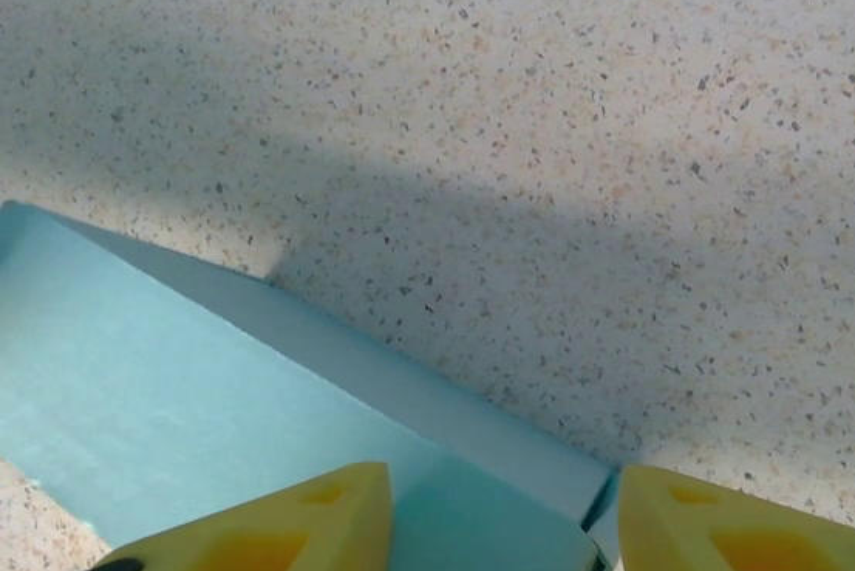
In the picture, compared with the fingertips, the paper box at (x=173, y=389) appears higher.
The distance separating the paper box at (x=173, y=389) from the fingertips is 6.9 cm.
